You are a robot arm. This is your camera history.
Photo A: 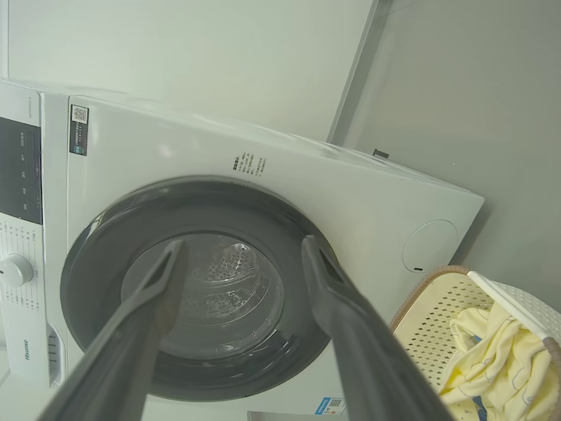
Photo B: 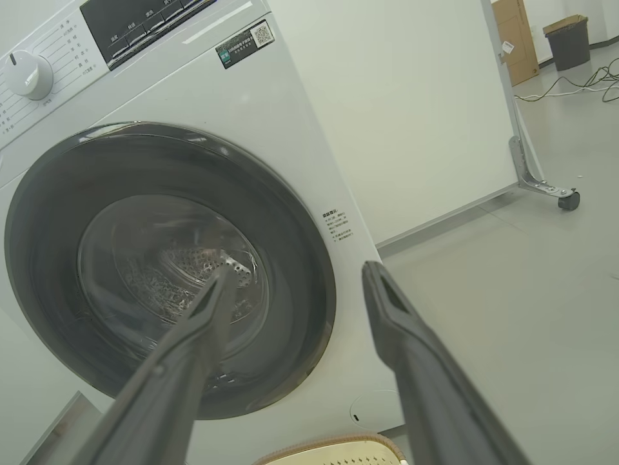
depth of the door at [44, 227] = 418 mm
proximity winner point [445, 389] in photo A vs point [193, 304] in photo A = point [445, 389] in photo A
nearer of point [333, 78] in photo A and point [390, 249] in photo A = point [390, 249] in photo A
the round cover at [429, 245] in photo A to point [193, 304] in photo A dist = 461 mm
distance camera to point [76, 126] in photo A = 363 mm
